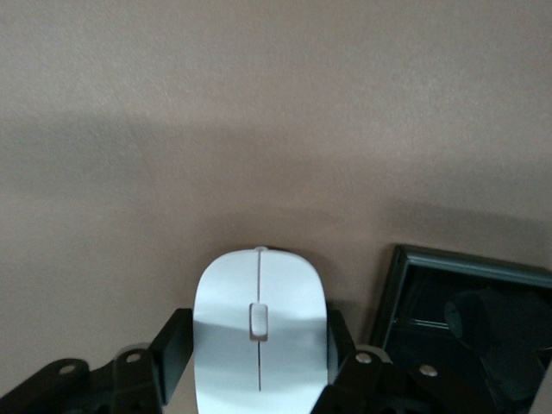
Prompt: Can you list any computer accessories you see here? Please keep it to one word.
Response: Mouse

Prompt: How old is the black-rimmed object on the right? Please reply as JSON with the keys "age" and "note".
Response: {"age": null, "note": "The photo can't show how old it is."}

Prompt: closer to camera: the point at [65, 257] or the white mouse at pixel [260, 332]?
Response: The white mouse at pixel [260, 332] sits closer.

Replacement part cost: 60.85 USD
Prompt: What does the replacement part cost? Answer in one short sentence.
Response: The replacement part costs 60.85 USD.

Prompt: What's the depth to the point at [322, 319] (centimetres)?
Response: Around 13.3 cm.

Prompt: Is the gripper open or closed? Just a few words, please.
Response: Open, fingers spread apart

